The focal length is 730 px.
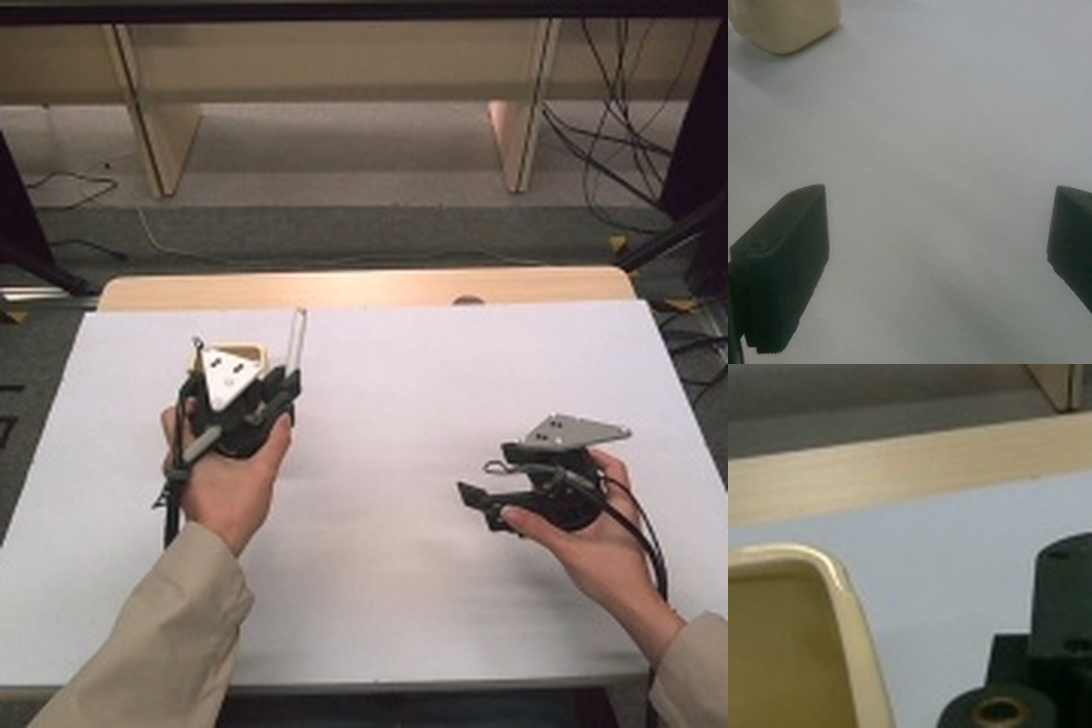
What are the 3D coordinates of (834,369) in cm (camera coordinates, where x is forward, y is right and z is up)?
(208.9, -19.3, 48.2)

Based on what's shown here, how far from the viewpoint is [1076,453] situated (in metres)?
0.461

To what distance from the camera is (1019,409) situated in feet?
6.127

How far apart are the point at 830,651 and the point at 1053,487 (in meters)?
0.236

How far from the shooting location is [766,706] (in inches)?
8.13

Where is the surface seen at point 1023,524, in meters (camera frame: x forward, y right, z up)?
(0.376, 0.059, 0.011)

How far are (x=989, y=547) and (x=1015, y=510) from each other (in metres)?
0.035

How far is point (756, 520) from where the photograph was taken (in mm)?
427

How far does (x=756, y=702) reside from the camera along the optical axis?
206mm

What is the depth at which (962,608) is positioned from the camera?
0.331 metres

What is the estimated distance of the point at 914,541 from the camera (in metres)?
0.372

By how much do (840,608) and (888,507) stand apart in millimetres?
231

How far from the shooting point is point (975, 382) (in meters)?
1.998

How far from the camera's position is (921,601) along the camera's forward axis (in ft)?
1.102

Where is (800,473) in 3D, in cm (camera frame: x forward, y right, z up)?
(46.4, -6.2, 4.3)

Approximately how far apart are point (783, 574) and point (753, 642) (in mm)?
22
